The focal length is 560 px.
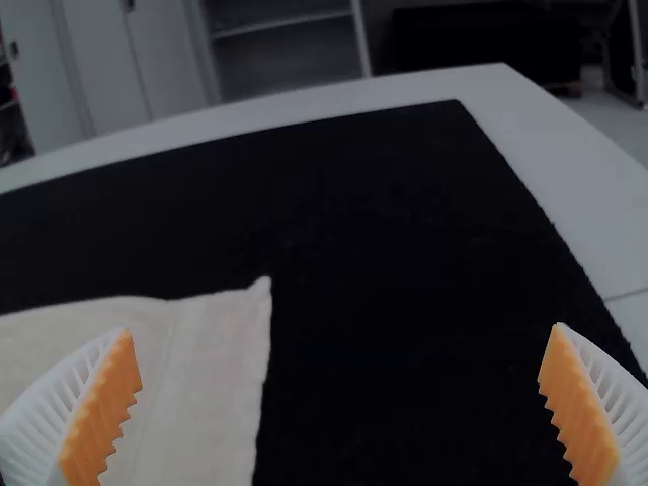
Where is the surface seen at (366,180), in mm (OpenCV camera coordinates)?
(39, -83, 634)

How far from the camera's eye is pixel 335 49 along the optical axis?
142.92 inches

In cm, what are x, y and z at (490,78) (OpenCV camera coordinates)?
(30.4, -33.5, 98.6)

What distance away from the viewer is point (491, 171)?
1.994 ft

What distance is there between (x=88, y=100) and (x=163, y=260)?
11.178 feet

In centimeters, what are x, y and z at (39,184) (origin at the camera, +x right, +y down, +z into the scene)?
(-52.3, -12.4, 87.1)

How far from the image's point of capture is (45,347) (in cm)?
44.9

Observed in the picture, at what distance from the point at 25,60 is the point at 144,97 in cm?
93.4

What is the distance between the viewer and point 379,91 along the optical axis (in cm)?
99.7

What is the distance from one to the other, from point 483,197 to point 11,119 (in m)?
4.353

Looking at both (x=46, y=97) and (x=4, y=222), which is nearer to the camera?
(x=4, y=222)

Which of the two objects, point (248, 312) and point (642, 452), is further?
point (248, 312)

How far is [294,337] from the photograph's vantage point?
0.418 meters

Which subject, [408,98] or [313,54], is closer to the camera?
[408,98]

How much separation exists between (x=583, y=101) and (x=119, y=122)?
3.031 m

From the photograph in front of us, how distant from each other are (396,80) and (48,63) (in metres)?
3.034

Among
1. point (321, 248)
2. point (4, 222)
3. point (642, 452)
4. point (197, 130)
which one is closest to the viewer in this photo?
point (642, 452)

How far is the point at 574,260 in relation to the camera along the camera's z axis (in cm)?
43.8

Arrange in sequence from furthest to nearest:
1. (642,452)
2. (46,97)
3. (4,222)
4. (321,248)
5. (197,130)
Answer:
(46,97)
(197,130)
(4,222)
(321,248)
(642,452)

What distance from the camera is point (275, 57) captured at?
11.998ft

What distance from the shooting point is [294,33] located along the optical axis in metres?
3.570

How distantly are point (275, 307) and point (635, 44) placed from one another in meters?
3.048

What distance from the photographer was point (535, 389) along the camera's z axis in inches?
13.00
